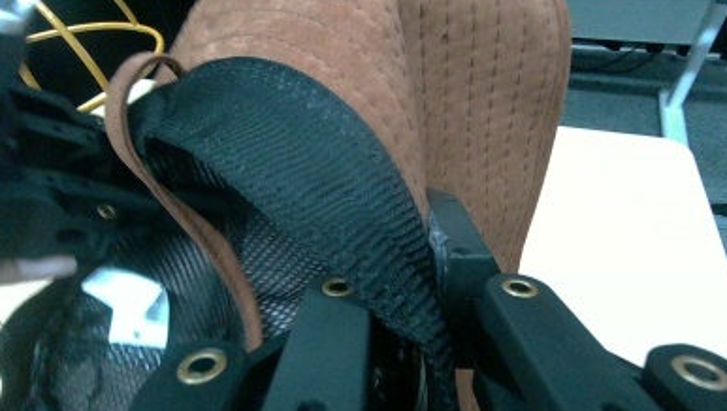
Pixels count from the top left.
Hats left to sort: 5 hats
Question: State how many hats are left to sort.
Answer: 5 hats

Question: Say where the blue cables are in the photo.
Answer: The cables are yellow, at the top left.

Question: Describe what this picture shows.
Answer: A dark gripper with brass-coloured eyelets is holding a brown stitched hat-like item with a black inner band and mesh lining, near a white surface.

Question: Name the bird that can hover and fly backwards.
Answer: The hummingbird can hover and fly backwards.

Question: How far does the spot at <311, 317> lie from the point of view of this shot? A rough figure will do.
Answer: around 7 centimeters

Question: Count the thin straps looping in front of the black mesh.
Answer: There is one thin strap.

